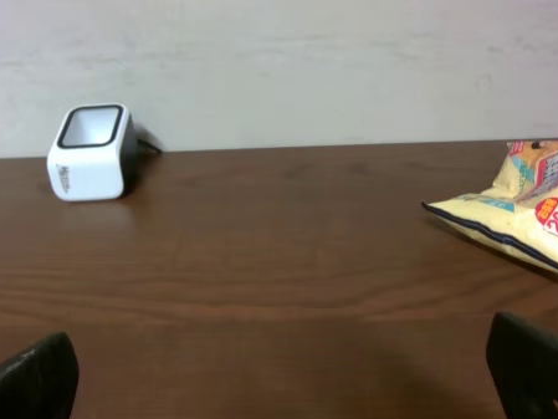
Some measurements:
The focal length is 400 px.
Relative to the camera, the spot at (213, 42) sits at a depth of 52.7 centimetres.
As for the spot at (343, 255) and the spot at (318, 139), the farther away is the spot at (318, 139).
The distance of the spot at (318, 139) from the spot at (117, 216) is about 30.5 centimetres.
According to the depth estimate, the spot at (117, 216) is 46.4 centimetres from the camera.
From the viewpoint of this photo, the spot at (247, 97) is 56.7 centimetres away.
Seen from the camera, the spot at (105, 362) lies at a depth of 29.3 centimetres.
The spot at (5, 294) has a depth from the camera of 35.8 centimetres.
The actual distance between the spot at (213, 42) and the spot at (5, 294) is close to 37.7 centimetres.
